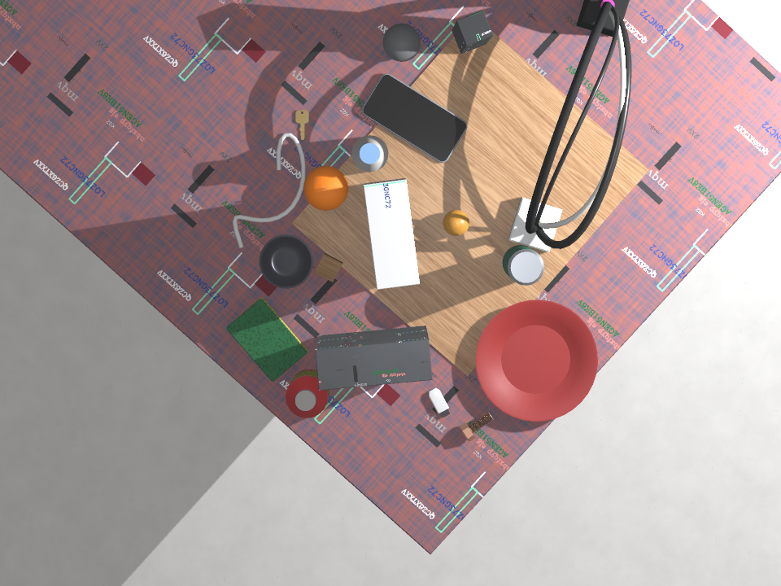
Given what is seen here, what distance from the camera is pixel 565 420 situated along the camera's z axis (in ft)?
12.240

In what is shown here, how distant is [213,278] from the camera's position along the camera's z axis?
2818mm

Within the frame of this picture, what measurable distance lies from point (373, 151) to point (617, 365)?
1207 millimetres

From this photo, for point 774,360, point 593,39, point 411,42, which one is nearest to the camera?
point 593,39

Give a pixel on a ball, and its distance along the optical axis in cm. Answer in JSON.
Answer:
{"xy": [401, 42], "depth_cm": 273.6}

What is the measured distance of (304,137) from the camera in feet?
9.185

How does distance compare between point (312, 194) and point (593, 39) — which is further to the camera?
point (312, 194)

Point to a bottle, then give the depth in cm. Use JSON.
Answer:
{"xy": [306, 395], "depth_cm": 269.6}

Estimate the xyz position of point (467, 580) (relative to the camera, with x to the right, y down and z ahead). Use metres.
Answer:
(0.156, 0.583, 3.754)

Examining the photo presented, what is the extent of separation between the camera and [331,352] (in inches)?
102.55

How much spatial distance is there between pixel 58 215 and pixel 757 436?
160.1 centimetres

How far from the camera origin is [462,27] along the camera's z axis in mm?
2592

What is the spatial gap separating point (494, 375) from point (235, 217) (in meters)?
0.460

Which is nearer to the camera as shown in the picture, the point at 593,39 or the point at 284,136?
the point at 593,39

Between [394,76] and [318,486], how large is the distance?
1201mm

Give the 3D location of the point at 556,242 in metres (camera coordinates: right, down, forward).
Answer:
(0.244, -0.075, 2.729)

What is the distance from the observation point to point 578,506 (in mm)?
3743

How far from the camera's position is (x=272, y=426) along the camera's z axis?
12.242 ft

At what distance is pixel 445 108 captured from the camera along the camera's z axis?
9.154 feet
